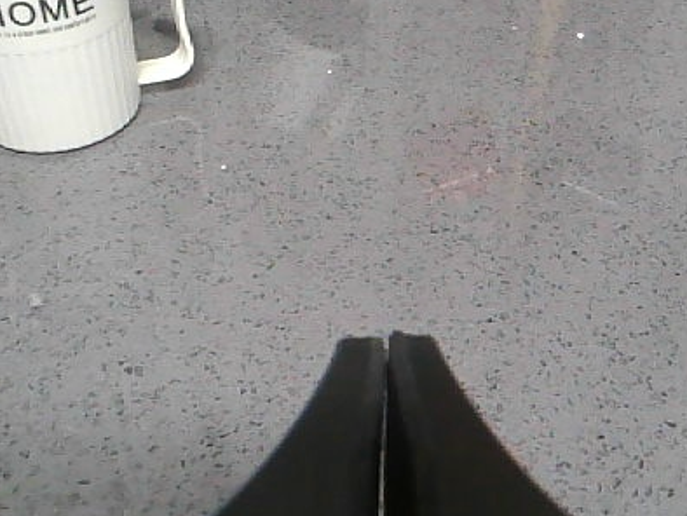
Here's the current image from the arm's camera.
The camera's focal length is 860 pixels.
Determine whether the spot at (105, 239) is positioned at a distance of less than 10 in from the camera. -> no
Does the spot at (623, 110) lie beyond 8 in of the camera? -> yes
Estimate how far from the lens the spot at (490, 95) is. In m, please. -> 0.446
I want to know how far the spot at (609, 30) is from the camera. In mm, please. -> 500
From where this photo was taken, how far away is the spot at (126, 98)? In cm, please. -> 41.3
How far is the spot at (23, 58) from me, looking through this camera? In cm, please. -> 37.0
